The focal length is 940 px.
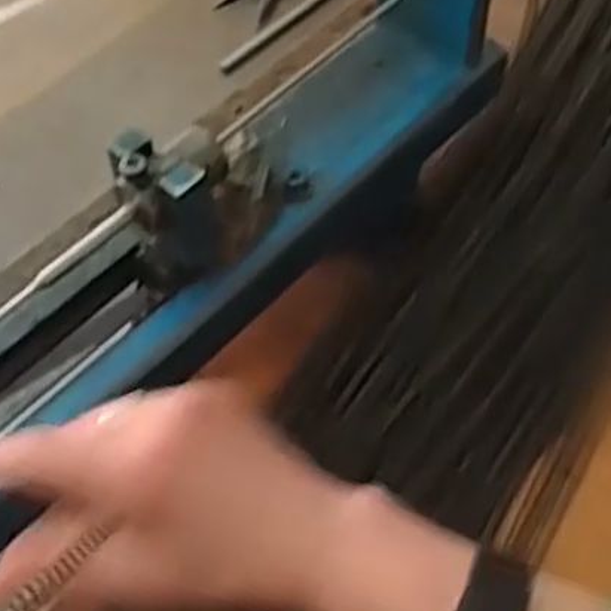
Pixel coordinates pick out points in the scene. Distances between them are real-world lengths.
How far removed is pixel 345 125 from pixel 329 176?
4.0 cm

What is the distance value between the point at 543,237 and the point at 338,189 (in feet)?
0.45

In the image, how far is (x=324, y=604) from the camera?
34.4cm

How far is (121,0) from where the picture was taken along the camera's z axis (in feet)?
2.41

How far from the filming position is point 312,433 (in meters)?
0.48

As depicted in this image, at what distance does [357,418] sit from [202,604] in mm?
167

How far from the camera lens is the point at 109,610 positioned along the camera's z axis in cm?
32.9

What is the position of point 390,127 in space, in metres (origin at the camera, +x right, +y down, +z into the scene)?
(0.047, -0.101, 0.533)

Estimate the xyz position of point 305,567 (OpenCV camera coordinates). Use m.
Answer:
(0.000, 0.095, 0.346)

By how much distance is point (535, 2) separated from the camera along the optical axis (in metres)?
0.70

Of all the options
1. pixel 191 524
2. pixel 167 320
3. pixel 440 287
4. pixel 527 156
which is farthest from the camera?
pixel 527 156

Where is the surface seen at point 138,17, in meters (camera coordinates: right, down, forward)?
(-0.130, -0.225, 0.726)

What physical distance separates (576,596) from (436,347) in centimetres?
19.5

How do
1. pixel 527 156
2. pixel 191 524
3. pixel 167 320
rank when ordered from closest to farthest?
pixel 191 524 → pixel 167 320 → pixel 527 156

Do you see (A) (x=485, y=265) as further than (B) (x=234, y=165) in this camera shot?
Yes

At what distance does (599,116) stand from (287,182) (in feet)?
0.78

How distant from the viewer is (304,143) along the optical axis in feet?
1.72

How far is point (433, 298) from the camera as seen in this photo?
53.7 cm

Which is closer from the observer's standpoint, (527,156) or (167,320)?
(167,320)

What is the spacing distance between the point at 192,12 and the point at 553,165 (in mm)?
302

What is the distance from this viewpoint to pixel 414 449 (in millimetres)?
470

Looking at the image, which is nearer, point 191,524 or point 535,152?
point 191,524

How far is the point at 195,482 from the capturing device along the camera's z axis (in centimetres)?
34.5
